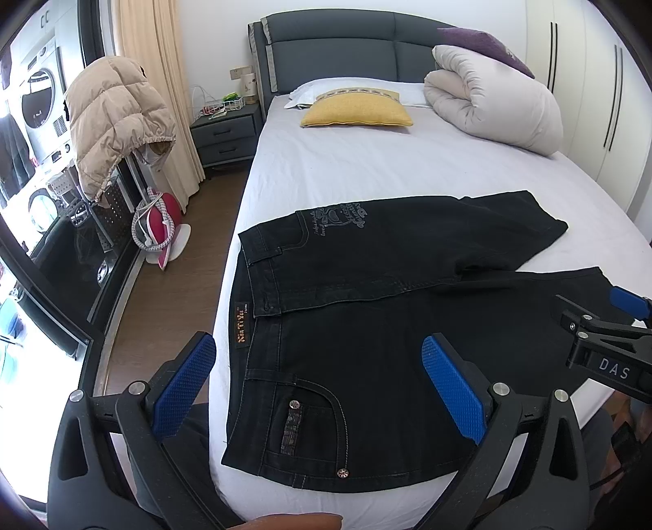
camera to the yellow pillow at (356, 111) distance pls
Measure in mm. Format: JSON

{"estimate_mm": 818}

am i right that the nightstand at (226, 136) is further from camera than the pink iron at (159, 228)
Format: JSON

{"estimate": true}

camera distance: the surface at (206, 275) less than the surface at (406, 393)? Format: JSON

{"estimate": false}

Farther one, the surface at (287, 66) or the surface at (498, 221)? Format: JSON

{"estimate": "surface at (287, 66)"}

How far is the surface at (221, 65) from me, looking through this camera (mm)? Format: JSON

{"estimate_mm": 1288}

Say how far the surface at (497, 310) is from the pink iron at (159, 228). Measure in mm. Format: JSON

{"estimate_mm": 1461}

How far off is the surface at (221, 158) from whoever took this picture (mm)? Format: JSON

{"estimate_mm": 1612}

Give me the range from the camera to the surface at (497, 310). Measure in mm. Format: JSON

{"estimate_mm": 278}

